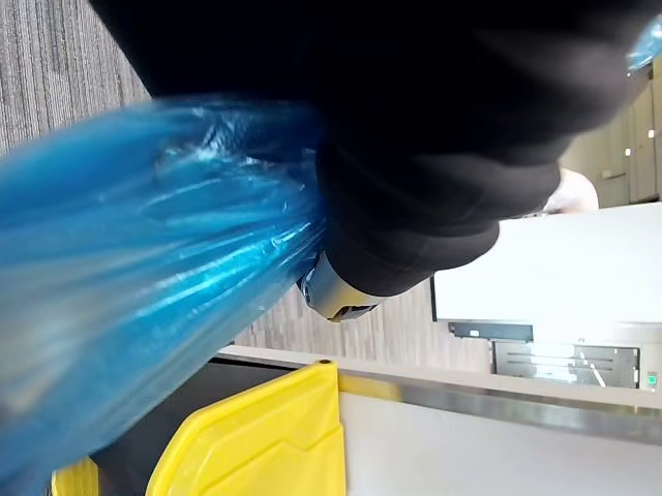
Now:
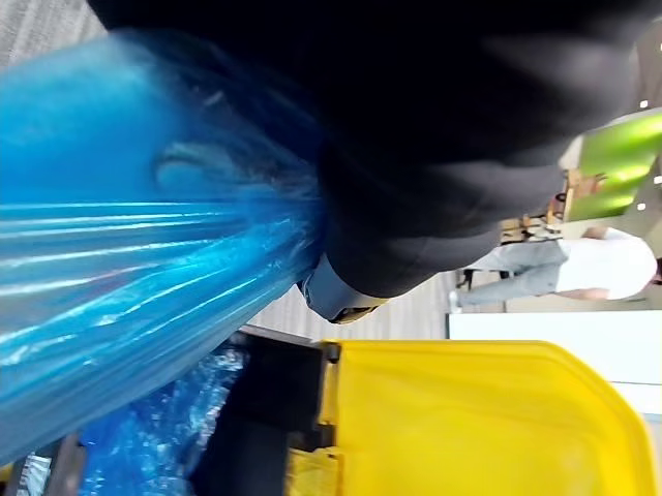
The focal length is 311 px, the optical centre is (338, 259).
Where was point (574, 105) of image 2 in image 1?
on the gripper
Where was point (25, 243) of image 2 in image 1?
out of view
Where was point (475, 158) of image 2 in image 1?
on the gripper
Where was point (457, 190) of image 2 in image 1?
on the gripper
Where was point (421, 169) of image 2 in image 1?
on the gripper
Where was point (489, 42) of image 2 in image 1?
on the gripper
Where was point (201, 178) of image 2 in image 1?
moved
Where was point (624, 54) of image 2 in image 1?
on the gripper
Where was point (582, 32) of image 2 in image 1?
on the gripper
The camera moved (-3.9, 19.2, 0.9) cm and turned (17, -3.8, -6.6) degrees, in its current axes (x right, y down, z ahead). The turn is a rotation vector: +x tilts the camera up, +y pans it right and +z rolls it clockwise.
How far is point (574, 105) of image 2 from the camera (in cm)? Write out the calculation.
Same point in image 1: it moves with the camera, so can't triangulate
Depth by eye ≈ 5.5 cm
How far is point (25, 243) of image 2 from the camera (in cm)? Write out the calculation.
Same point in image 1: out of view, so can't triangulate
Depth by eye ≈ 7.6 cm
